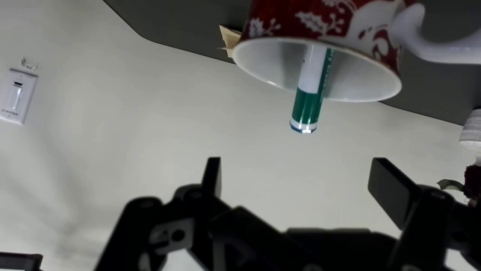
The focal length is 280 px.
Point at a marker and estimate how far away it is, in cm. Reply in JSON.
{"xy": [306, 105], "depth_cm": 17.8}
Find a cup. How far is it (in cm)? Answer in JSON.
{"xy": [280, 23], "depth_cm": 12.6}
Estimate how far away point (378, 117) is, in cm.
62.0
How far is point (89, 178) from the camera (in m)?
0.66
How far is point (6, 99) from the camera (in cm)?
68.1
